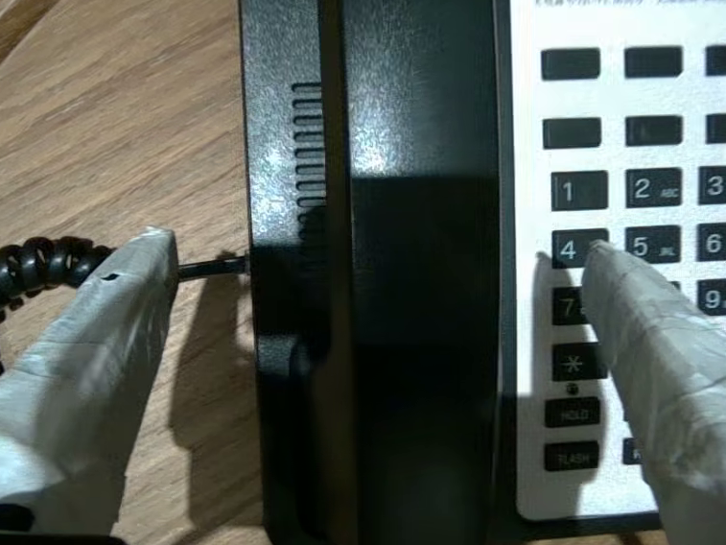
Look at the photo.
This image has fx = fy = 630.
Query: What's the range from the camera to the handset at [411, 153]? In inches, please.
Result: 5.0 inches or so.
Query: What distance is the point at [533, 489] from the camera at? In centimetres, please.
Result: I'd estimate 17.1 centimetres.
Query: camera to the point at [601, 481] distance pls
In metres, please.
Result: That's 0.173 metres.
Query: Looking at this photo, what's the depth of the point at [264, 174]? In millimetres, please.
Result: Looks like 153 millimetres.
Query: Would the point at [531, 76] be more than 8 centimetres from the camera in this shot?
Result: Yes
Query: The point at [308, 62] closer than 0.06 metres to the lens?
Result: No
